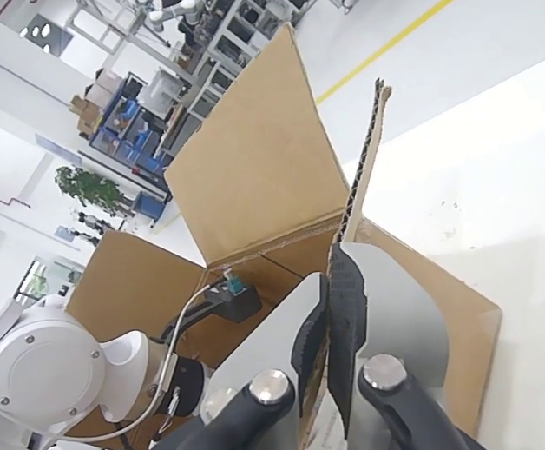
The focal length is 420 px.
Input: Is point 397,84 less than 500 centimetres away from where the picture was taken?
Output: Yes
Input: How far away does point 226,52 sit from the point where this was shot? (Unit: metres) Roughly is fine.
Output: Approximately 5.47 metres.
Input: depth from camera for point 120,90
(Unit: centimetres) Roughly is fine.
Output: About 582 centimetres.
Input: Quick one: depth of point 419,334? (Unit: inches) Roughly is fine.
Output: I'd say 4 inches.
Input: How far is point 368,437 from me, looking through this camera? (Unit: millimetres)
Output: It's roughly 79 millimetres from the lens.
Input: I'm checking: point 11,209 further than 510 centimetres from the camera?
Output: Yes
